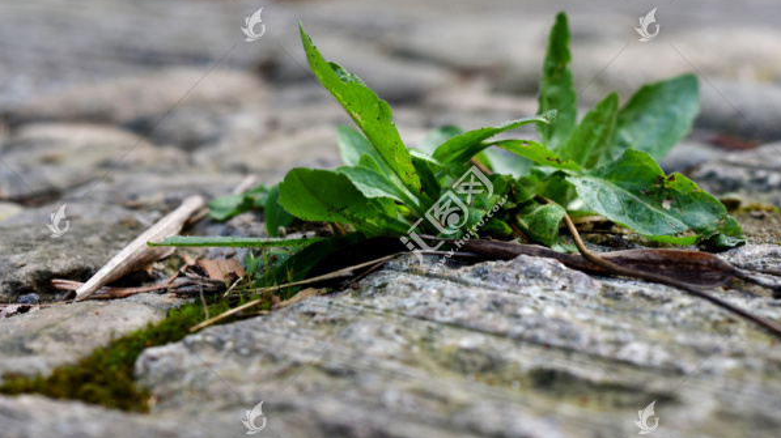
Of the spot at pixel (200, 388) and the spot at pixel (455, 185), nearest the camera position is the spot at pixel (200, 388).
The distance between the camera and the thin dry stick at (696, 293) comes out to 0.333m.
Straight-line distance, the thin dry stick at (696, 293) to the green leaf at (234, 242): 0.136m.
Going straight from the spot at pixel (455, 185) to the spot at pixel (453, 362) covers 0.080m.
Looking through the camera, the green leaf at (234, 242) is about 0.365m away.
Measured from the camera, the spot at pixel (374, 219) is 0.369m away.
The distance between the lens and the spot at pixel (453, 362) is 0.309m.
